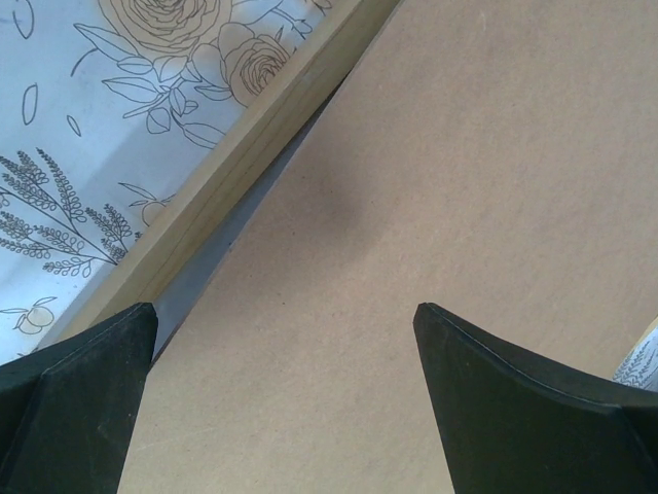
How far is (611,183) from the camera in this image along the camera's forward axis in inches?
10.43

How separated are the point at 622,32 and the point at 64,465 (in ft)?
0.936

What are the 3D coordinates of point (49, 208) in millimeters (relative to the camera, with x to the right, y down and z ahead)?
(-98, -14, 148)

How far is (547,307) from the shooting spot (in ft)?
0.943

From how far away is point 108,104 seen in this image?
0.469 feet

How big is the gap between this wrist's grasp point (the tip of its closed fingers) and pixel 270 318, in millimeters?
20

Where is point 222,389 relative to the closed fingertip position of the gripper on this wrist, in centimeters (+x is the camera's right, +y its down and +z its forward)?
(-2.7, 3.4, 1.8)

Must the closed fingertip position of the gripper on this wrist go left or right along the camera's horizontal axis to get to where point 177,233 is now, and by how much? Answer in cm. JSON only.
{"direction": "left", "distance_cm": 4.6}

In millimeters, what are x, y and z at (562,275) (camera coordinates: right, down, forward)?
(142, 17, 280)

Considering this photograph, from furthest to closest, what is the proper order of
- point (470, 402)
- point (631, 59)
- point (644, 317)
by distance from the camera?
point (644, 317), point (631, 59), point (470, 402)

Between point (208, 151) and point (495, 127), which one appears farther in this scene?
point (495, 127)

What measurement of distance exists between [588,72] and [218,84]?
0.577 feet

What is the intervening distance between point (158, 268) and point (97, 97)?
0.066 metres

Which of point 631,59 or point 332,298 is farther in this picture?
point 631,59

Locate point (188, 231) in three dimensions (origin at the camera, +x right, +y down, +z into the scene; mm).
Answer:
(-55, -6, 169)

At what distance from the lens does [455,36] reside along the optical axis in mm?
169

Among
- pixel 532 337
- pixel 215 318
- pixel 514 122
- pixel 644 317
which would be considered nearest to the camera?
pixel 215 318

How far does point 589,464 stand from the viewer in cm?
6.7

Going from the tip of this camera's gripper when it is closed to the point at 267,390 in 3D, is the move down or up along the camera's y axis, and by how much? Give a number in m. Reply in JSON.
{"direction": "down", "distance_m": 0.039}

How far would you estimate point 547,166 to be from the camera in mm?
226

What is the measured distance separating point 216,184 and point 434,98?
0.089 meters

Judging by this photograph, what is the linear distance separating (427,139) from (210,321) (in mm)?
107

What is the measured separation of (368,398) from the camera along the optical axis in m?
0.220

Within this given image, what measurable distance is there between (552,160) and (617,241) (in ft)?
0.365

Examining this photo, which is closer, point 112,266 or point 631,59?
point 112,266

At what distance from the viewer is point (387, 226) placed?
18.0 centimetres

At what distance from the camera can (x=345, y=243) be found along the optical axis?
0.171m
